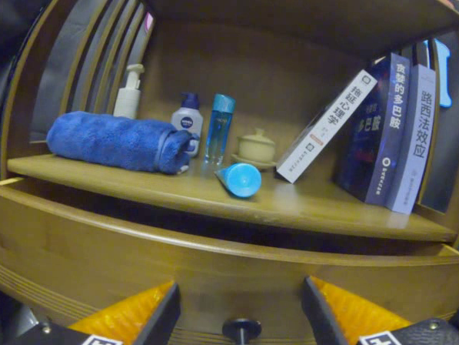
Question: Reading this image like a line of Arabic text, which would you reach first, the blue cap near (190, 100) or the white book near (326, 126)?
Answer: The white book.

Question: Which direction, right or left, would the blue cap near (190, 100) need to go to end up on the other side of the white book near (326, 126) as seen by the camera?
Answer: Right.

Question: If a scanner read the photo column by column starting from the right, which would it reach first: the light blue tube near (239, 179) or the white pump bottle near (128, 94)?
Answer: The light blue tube.

